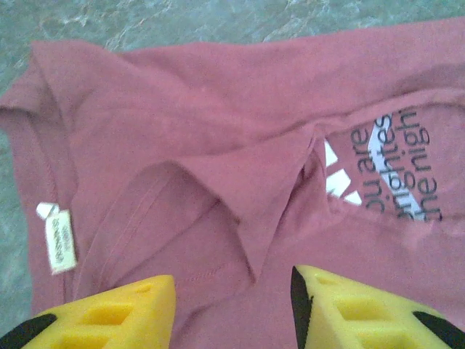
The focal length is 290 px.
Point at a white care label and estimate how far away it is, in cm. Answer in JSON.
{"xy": [61, 241], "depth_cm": 19.7}
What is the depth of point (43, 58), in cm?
21.6
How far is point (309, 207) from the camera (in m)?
0.206
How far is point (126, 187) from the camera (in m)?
0.205
